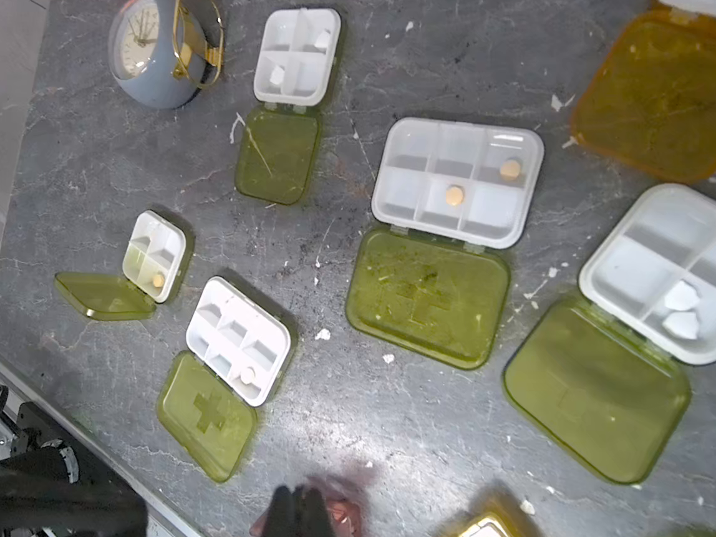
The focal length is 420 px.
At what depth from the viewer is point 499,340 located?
27.3 centimetres

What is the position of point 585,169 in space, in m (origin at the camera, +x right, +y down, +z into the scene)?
(0.129, -0.054, 0.262)

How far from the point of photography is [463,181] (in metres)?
0.267

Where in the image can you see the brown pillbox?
(340,524)

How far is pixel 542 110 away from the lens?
27.1 cm

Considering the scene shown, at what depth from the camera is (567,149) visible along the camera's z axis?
0.265 metres

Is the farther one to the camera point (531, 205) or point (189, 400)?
point (189, 400)

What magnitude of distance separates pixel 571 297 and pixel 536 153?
0.080 meters

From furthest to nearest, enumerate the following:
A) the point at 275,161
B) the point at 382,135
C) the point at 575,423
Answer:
1. the point at 275,161
2. the point at 382,135
3. the point at 575,423

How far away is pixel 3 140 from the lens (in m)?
0.532

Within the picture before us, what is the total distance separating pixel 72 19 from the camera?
1.462 feet

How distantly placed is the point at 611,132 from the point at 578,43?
5.5cm

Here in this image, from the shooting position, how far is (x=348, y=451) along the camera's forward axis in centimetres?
30.7

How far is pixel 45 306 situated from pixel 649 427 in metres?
0.554

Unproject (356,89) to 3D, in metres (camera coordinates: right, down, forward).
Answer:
(-0.003, -0.125, 0.315)

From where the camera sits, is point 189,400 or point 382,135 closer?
point 382,135

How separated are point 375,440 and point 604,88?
24.7 cm

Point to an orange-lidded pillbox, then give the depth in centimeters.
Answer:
(680, 93), 24.3 centimeters

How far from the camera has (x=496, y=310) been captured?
270 mm
